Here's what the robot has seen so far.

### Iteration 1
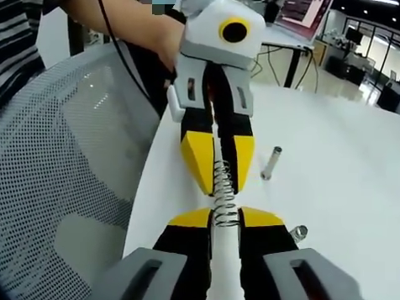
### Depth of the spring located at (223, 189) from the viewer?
129 mm.

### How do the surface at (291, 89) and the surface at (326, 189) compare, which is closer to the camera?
The surface at (326, 189).

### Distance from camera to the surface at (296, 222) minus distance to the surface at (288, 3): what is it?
-306 mm.

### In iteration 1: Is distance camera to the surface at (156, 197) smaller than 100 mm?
No.

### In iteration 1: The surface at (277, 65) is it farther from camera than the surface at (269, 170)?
Yes.


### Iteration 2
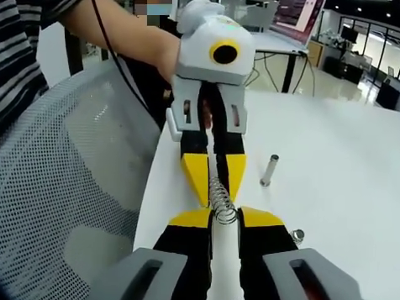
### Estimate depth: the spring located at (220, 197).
137 mm.

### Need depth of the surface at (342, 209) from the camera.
207 mm.

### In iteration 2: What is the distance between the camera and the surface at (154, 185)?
263 mm.

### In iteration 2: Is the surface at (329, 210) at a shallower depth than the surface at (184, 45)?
No.

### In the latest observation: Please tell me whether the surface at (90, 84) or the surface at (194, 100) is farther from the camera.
The surface at (90, 84).

